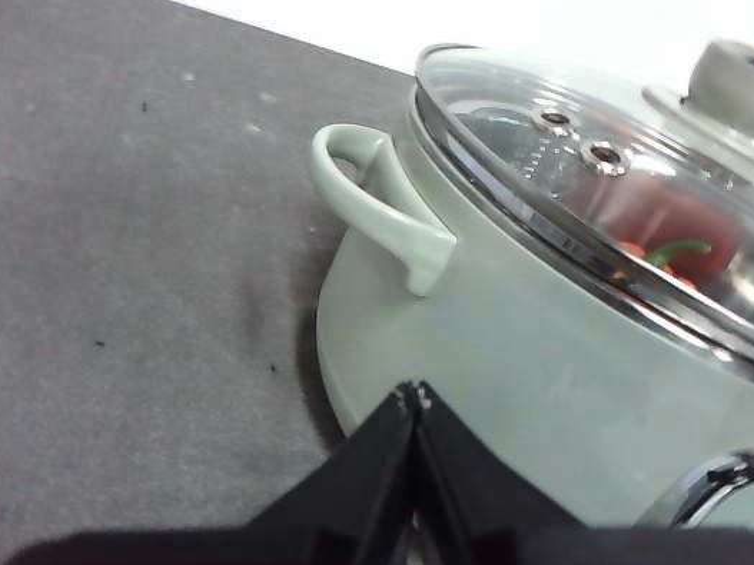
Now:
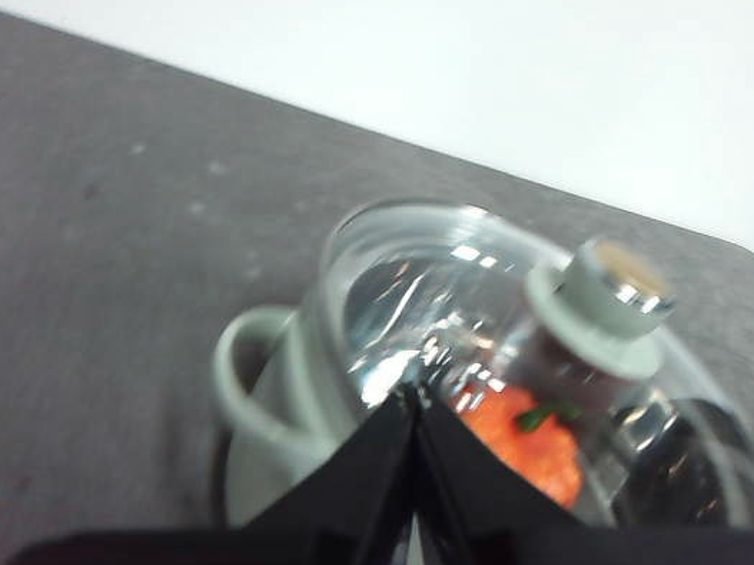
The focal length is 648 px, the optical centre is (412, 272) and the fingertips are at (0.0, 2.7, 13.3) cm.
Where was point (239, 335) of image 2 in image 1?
[331, 142]
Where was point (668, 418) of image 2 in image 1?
out of view
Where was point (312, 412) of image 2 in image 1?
[430, 212]
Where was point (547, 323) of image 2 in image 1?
[679, 126]
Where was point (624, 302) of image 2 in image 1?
out of view
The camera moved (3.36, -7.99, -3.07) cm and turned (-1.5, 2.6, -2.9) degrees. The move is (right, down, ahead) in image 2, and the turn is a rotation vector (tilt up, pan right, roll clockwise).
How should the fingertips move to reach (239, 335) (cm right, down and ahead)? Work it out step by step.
In image 1: (331, 142)
Lens distortion: small
With the camera's turn undone = (331, 142) rotated by (1.5, -2.6, 2.9) degrees = (308, 119)
Shift in y = 119 - 335 = -216 px
Pixels from centre = 119 - 272 = -153 px
Depth = (focal length × move down - pixels from centre × move ahead) / shift = (648 × (-7.99) - (-153) × (-3.07)) / (-216) = (-5177.52 - 469.71) / (-216) = -5647.23 / (-216) = 26.1 cm
Right of the camera = (x - centre x) × depth / focal length = (239 - 412) × 26.1 / 648 = -7.0 cm
Down from the camera = (y - centre y) × depth / focal length = (335 - 272) × 26.1 / 648 = 2.5 cm
From the fingertips = (right, down, depth) - fingertips = (-7.0, 2.5, 26.1) - (0.0, 2.7, 13.3) = (-7.0, -0.2, 12.8) cm
Is that point where the fingertips would close? no
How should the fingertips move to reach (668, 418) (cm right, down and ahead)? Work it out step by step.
In image 1: out of view, so can't triangulate
Depth ≈ 35.4 cm
Right of the camera = (x - centre x) × depth / focal length = (668 - 412) × 35.4 / 648 = 14.0 cm
Down from the camera = (y - centre y) × depth / focal length = (418 - 272) × 35.4 / 648 = 8.0 cm
From the fingertips = (right, down, depth) - fingertips = (14.0, 8.0, 35.4) - (0.0, 2.7, 13.3) = (14.0, 5.3, 22.1) cm
Is that point where the fingertips would close? no
